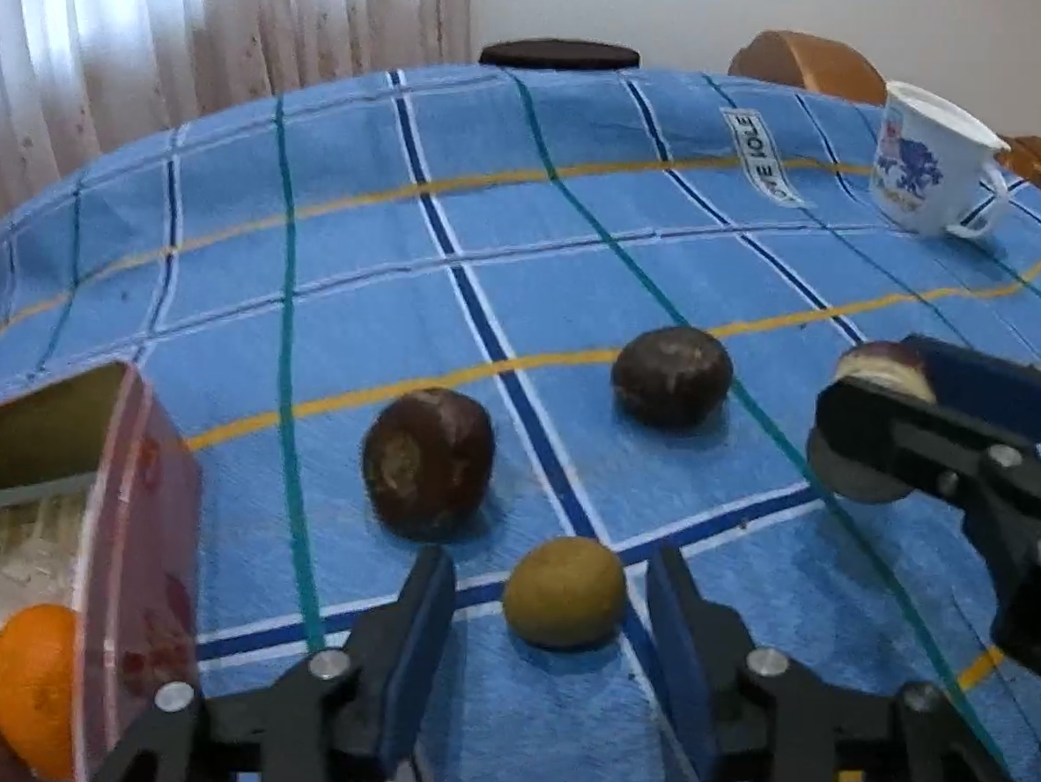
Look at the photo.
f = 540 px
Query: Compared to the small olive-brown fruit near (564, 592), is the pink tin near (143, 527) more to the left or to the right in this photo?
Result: left
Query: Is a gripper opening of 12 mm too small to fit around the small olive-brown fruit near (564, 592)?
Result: yes
